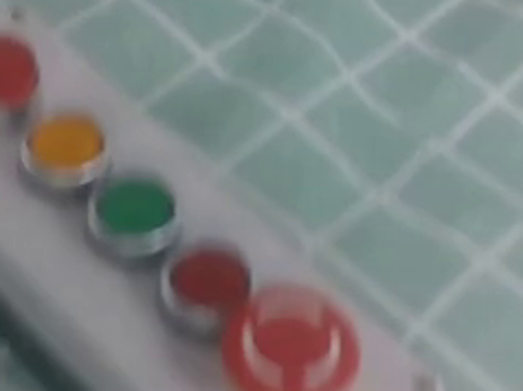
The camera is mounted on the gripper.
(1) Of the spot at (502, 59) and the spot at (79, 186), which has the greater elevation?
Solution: The spot at (79, 186) is higher.
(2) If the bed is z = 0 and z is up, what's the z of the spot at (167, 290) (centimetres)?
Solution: Its height is 7.5 cm.
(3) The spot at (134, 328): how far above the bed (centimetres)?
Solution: It's 6.5 cm up.
